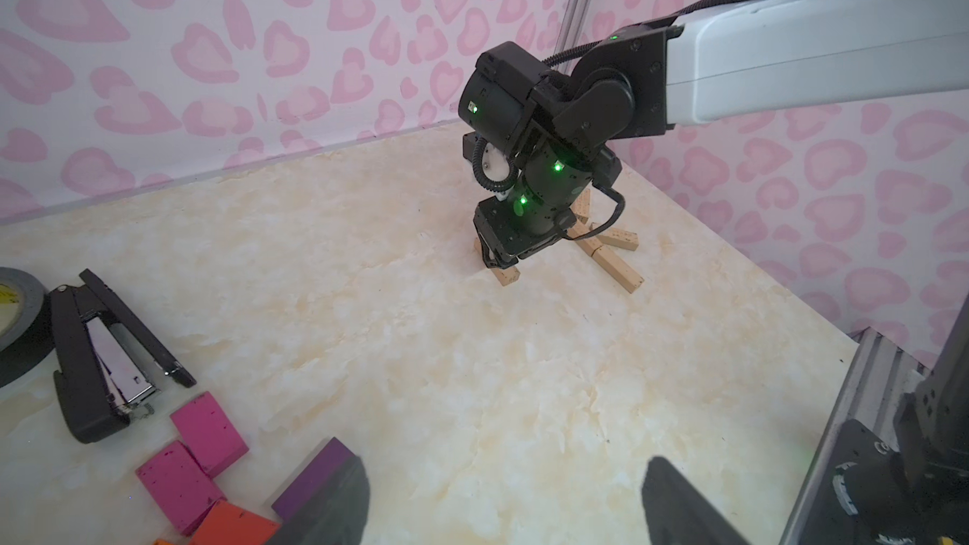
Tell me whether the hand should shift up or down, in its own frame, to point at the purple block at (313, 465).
down
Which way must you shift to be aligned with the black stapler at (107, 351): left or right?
left
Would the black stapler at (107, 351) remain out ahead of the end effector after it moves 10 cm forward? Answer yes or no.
Yes.
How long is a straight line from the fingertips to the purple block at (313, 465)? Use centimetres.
27.2
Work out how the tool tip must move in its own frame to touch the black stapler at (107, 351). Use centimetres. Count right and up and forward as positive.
-33.4, -10.7, 17.9
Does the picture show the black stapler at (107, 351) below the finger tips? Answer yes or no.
No.
